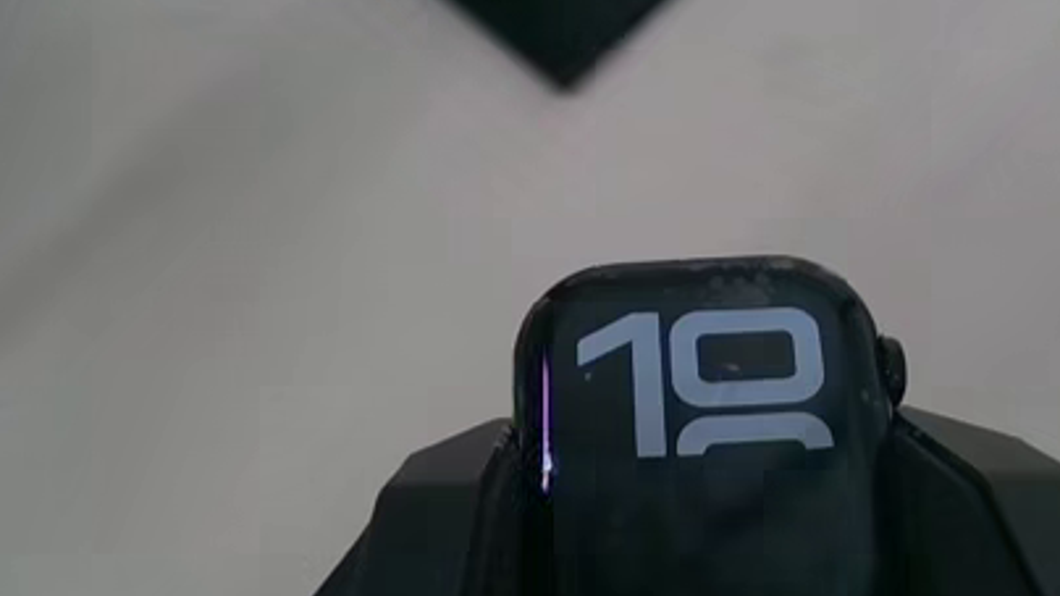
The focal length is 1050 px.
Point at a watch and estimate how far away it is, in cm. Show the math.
Pixel: (712, 473)
Endpoints: (526, 473), (877, 473)
Span in the image = 877 - 526 = 351 px
True span ≈ 3.1 cm
Depth = focal length × true span / span in the image = 1050 × 3.1 / 351 = 9.3 cm
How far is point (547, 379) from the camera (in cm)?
9.7
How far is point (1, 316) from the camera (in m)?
0.233
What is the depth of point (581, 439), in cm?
9.3
